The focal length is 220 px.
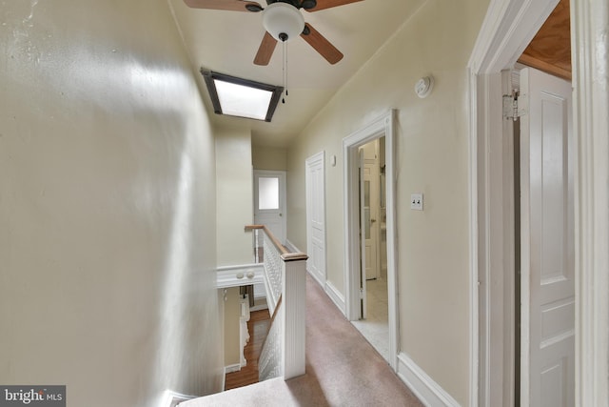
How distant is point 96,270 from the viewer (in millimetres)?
733

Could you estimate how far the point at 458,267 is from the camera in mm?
1229

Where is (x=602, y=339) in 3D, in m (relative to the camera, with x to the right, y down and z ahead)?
(0.51, 0.23, 0.37)

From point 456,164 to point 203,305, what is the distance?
286 cm

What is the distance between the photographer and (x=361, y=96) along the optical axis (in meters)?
2.15

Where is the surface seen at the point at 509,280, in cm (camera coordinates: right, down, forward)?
(104, 39, 109)

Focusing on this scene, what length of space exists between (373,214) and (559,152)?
8.42 feet

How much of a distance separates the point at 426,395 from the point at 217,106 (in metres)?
3.63

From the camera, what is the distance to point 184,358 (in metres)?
1.70

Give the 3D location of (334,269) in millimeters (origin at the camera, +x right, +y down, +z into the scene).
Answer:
(381, 834, 2732)

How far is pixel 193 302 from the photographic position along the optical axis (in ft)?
6.97

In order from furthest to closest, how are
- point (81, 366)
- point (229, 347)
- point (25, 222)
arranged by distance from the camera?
point (229, 347), point (81, 366), point (25, 222)

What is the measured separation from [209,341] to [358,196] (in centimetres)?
271

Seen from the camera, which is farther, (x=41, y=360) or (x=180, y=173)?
(x=180, y=173)

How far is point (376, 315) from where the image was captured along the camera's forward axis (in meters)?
2.43

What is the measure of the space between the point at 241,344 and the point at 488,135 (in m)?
5.21

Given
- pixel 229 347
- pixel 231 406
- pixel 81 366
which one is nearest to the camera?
pixel 81 366

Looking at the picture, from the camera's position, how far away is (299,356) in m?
1.65

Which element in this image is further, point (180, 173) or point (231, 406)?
point (180, 173)

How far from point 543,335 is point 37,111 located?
83.3 inches

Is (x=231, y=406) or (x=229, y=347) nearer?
(x=231, y=406)

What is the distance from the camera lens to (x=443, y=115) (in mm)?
1303

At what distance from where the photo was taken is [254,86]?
8.00ft
